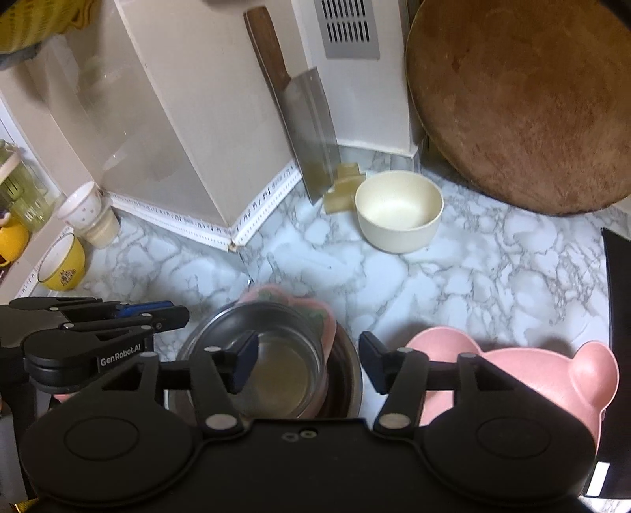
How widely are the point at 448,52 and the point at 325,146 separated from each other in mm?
234

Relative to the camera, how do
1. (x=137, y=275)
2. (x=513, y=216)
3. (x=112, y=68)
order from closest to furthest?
1. (x=112, y=68)
2. (x=513, y=216)
3. (x=137, y=275)

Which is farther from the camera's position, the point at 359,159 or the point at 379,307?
the point at 359,159

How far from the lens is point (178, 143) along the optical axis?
250mm

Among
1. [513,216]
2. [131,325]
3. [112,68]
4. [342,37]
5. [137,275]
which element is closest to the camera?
[131,325]

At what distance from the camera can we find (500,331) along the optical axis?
27.6 centimetres

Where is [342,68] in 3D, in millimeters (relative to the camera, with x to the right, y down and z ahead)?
(45, -280, 342)

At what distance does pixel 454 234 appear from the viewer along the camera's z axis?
36.6cm

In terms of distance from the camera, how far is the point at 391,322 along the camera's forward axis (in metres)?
0.32

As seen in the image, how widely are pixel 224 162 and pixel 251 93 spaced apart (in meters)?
0.09

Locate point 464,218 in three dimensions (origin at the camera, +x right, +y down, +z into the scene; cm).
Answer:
(22.2, -7.2, 37.9)

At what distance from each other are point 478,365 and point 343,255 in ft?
1.01

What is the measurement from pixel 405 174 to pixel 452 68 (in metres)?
0.16

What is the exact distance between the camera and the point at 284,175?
0.41m

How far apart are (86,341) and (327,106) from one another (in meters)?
0.42

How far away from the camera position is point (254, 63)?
10.98 inches

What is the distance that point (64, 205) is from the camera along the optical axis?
46.8 centimetres

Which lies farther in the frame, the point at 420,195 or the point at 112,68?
the point at 420,195

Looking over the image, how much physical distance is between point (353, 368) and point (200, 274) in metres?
0.28

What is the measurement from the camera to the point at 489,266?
0.33m

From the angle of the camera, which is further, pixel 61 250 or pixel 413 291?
pixel 61 250

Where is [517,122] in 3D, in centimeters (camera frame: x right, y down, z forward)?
(26.0, -18.3, 26.6)

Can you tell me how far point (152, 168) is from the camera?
32.3 cm
